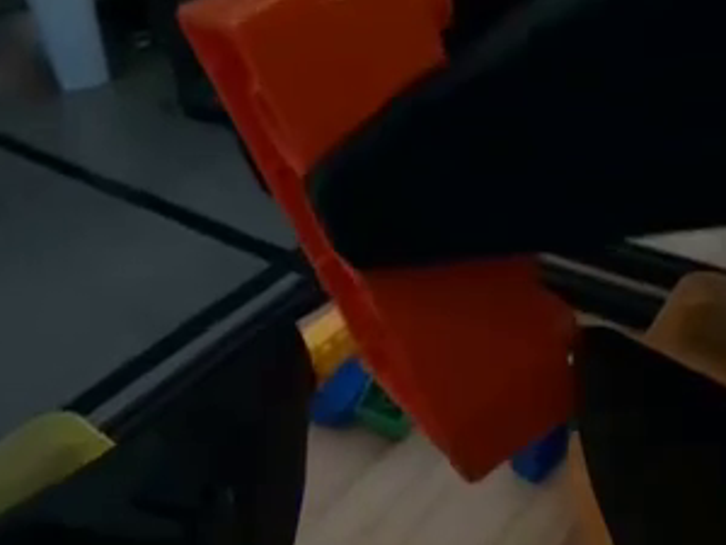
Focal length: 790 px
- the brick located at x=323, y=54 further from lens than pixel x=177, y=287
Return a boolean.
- False
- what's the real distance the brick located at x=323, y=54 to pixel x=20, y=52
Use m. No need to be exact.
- 4.19 m.
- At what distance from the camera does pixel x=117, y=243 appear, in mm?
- 2434 mm.
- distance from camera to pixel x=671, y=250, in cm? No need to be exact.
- 62 cm.
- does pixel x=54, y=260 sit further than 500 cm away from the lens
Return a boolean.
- False
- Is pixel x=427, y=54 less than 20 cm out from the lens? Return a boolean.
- True
